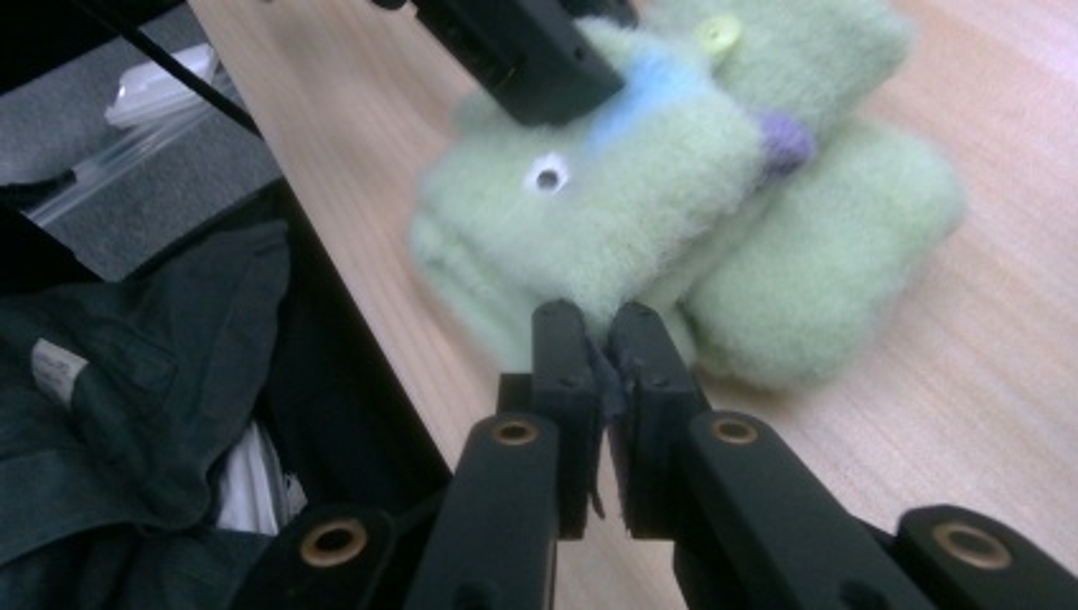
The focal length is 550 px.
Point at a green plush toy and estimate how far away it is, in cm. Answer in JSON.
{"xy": [720, 202], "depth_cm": 10.1}
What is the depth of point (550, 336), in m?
0.082
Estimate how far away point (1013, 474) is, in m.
0.113
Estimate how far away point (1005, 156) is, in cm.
14.1
